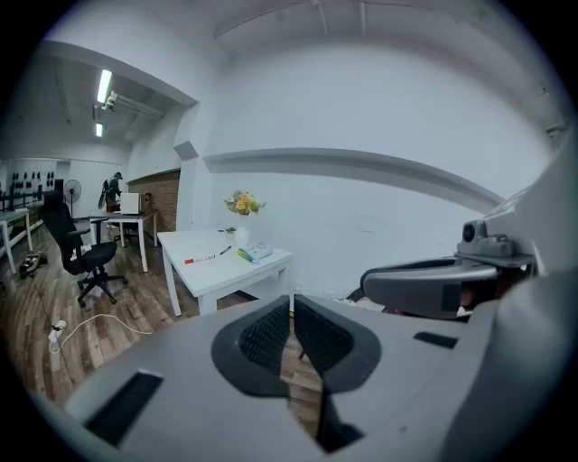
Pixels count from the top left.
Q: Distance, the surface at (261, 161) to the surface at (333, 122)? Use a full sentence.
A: The surface at (261, 161) and the surface at (333, 122) are 26.7 in apart.
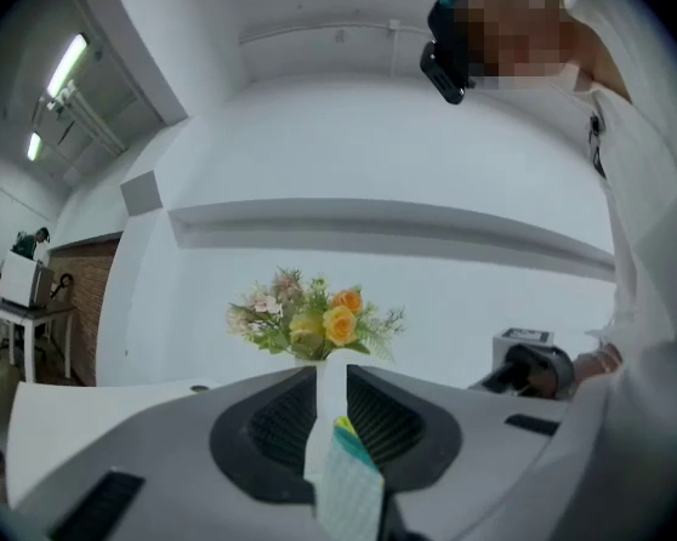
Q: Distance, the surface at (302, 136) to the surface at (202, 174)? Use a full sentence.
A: The surface at (302, 136) and the surface at (202, 174) are 22.3 in apart.
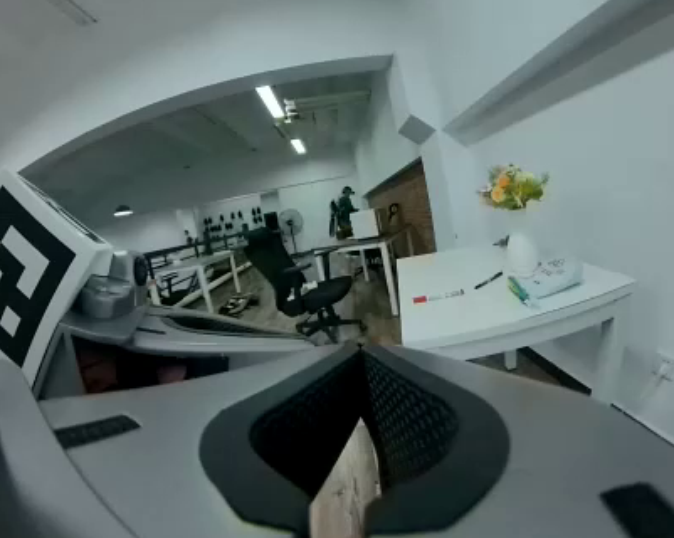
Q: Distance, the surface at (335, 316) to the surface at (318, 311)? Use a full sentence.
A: The surface at (335, 316) and the surface at (318, 311) are 6.1 in apart.
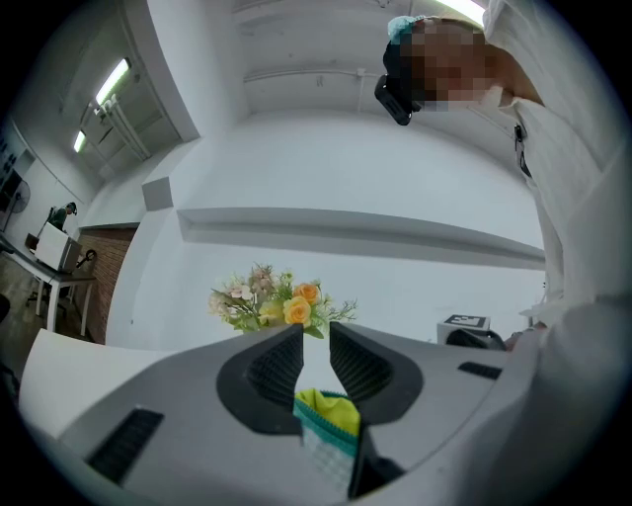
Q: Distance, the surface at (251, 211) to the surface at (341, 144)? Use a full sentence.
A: The surface at (251, 211) and the surface at (341, 144) are 30.2 in apart.
